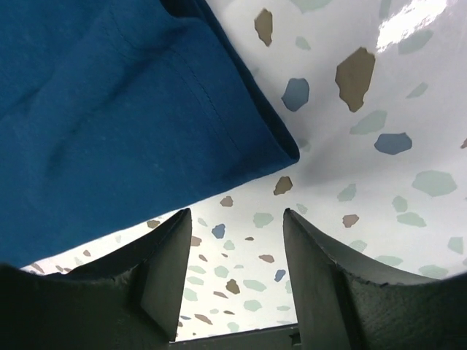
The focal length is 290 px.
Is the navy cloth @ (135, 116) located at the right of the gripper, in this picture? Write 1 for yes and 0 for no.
0
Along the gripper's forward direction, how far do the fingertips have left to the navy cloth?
About 43mm
